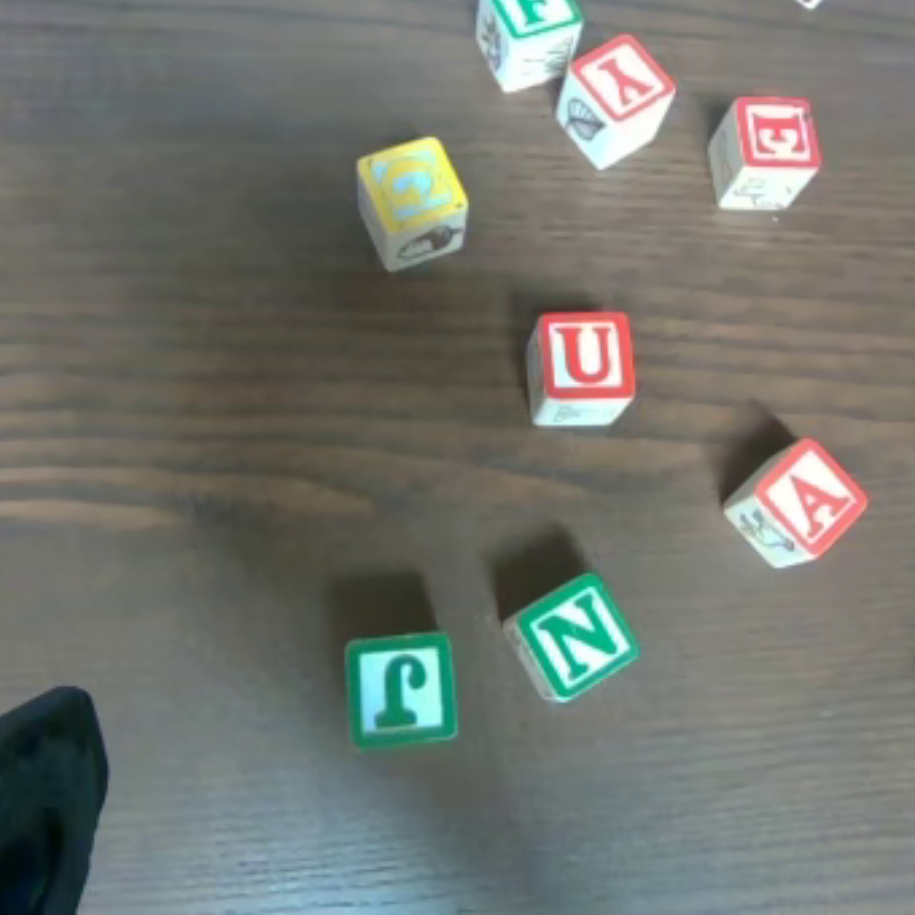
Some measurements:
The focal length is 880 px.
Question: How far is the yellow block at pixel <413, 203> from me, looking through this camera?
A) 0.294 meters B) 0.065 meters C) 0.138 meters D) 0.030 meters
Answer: A) 0.294 meters

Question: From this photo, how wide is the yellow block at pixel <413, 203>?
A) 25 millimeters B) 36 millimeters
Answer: B) 36 millimeters

